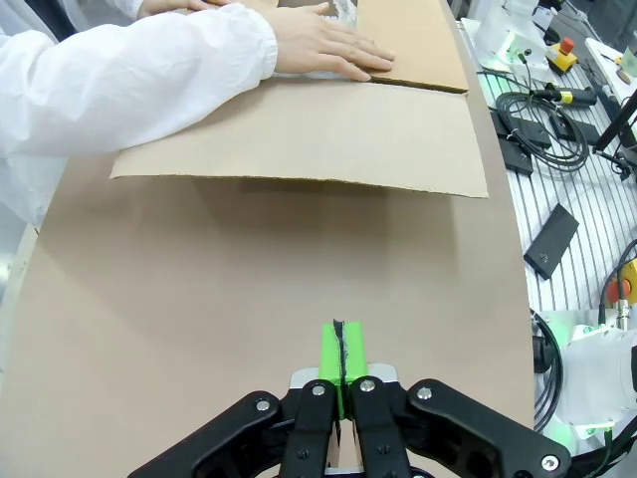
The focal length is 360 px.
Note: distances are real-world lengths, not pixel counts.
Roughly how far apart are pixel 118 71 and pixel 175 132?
0.271 feet

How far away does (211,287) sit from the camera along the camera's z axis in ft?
1.138

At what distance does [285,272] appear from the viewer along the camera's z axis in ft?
1.175

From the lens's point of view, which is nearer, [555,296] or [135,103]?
[135,103]

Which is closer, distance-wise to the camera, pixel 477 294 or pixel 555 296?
pixel 477 294

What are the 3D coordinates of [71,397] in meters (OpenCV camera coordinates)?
(-0.262, 0.149, 0.288)

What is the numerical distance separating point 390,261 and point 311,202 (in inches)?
4.23

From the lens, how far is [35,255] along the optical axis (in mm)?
345

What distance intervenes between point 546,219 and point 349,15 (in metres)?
0.475

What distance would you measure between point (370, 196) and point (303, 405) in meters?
0.326

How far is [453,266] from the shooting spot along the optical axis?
0.370m

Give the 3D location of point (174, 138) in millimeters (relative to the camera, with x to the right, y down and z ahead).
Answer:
(-131, -101, 288)

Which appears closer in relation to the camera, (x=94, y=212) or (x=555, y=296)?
(x=94, y=212)

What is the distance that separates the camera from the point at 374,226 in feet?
1.260

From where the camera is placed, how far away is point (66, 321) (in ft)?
1.049

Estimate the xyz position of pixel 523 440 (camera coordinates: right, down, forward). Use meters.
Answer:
(0.049, 0.046, 0.070)

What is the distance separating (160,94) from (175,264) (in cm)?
17.5

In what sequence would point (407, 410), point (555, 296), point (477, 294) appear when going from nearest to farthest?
point (407, 410) → point (477, 294) → point (555, 296)

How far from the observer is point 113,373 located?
304mm

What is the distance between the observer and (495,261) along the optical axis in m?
0.375

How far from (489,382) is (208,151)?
342mm

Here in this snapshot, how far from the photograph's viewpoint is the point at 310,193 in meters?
0.396

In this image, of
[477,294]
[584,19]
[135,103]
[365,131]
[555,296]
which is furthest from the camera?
[584,19]
